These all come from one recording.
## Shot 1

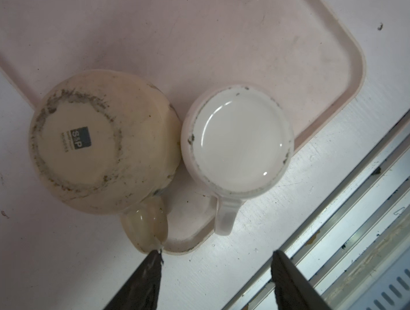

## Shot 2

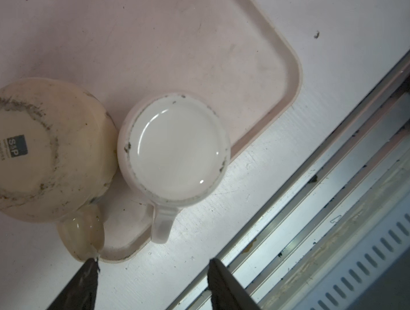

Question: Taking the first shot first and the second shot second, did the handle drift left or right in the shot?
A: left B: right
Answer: A

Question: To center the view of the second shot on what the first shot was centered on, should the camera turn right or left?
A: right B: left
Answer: B

